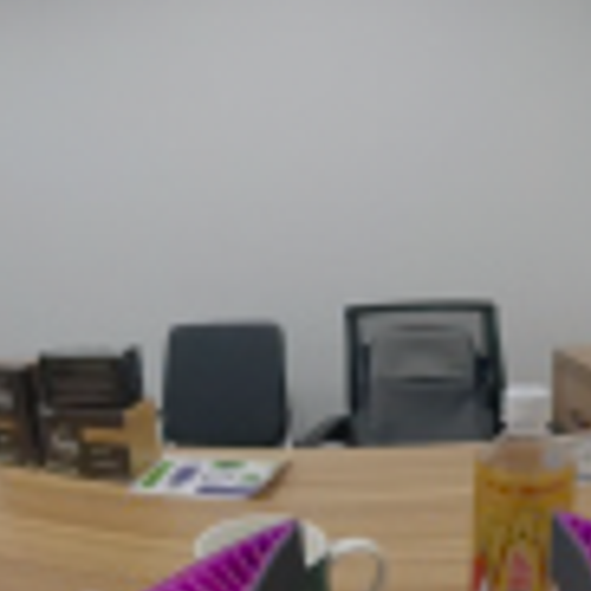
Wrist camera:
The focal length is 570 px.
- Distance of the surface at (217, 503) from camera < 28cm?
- no
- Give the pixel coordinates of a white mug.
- (327, 581)
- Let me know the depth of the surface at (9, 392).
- roughly 72cm
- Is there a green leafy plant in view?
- no
